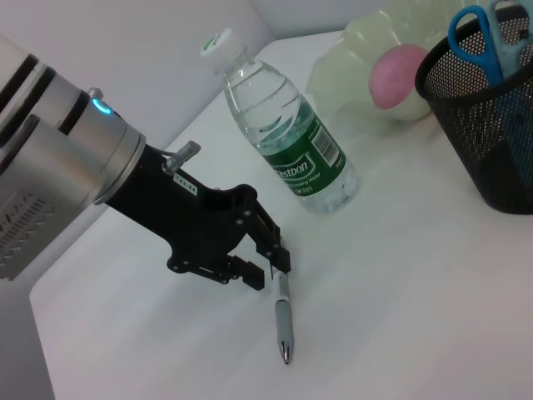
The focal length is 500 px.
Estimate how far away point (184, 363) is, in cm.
43.6
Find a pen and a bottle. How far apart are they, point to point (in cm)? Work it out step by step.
Pen: at (283, 320), depth ≈ 38.9 cm
Bottle: at (291, 137), depth ≈ 40.8 cm
Difference across the image ≈ 14.3 cm
Depth difference = 40.8 - 38.9 = 1.9 cm
Total distance = √(difference across the image² + depth difference²) = √(14.3² + 1.9²) = 14.4 cm
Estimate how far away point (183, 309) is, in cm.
49.6
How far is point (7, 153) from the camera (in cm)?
26.4
